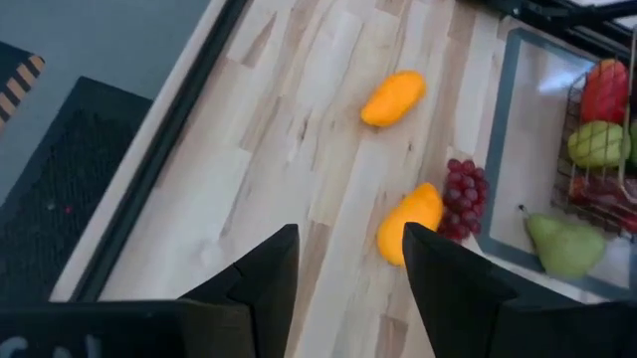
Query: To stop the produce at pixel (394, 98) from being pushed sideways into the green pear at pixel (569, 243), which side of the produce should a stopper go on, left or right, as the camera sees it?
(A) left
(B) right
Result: (B)
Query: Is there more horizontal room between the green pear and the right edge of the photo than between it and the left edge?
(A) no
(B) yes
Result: (A)
